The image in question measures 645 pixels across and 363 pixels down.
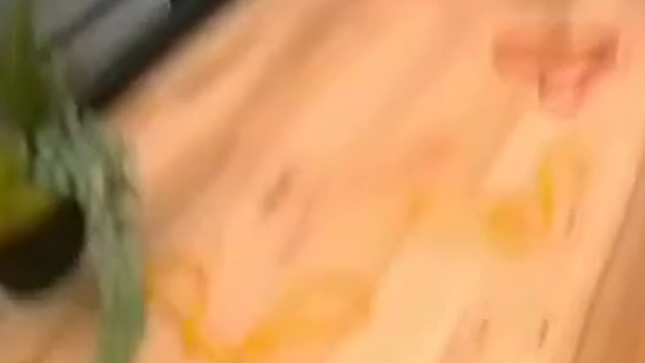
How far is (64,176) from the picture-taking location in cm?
36.9

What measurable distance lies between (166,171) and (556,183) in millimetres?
221

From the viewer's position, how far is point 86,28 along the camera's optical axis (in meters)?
2.396

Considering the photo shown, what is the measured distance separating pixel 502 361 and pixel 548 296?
46 millimetres

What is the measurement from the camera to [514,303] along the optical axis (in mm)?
366

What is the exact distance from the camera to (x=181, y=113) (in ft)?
1.689

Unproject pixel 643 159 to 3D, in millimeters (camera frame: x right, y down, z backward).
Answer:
(178, -11, -440)

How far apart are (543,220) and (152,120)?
0.826ft

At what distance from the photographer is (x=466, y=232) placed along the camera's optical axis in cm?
40.6

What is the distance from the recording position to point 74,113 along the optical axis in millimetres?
389

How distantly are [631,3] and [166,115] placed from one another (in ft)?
1.100

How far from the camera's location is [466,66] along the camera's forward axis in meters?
0.528

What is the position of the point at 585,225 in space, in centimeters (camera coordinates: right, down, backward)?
(13.4, 2.3, -40.2)

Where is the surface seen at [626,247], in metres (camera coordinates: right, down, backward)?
(0.150, 0.033, -0.387)

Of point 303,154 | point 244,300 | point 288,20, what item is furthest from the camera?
point 288,20

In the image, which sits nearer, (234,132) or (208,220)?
(208,220)

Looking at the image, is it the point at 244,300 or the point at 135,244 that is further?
the point at 135,244

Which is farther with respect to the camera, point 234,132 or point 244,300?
point 234,132

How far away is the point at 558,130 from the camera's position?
46.7 cm

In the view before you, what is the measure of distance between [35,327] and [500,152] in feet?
0.879

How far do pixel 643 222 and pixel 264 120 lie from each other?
231mm

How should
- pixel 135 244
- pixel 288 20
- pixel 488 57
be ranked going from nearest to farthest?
1. pixel 135 244
2. pixel 488 57
3. pixel 288 20

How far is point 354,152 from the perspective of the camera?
0.467 m
